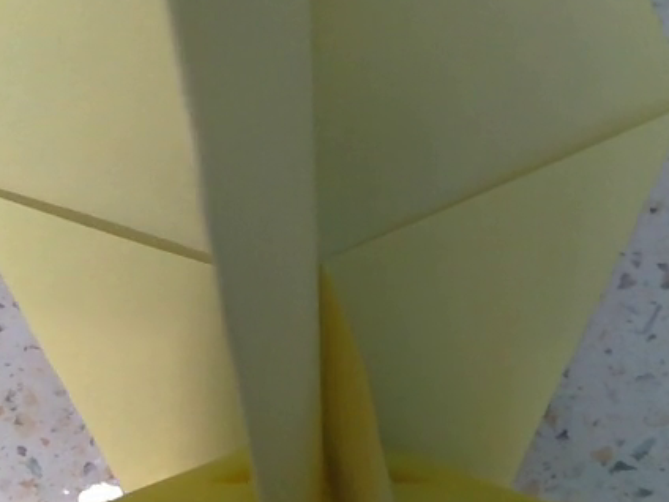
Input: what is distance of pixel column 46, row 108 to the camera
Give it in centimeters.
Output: 7.9 centimeters
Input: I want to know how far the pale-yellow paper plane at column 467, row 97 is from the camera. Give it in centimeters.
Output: 7.7 centimeters
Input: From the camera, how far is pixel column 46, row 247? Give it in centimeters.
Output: 8.4 centimeters
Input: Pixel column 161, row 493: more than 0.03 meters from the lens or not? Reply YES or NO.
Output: YES
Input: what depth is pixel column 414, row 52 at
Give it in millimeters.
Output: 76 millimeters
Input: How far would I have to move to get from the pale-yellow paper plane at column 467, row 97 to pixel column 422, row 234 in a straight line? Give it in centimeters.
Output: 1.8 centimeters
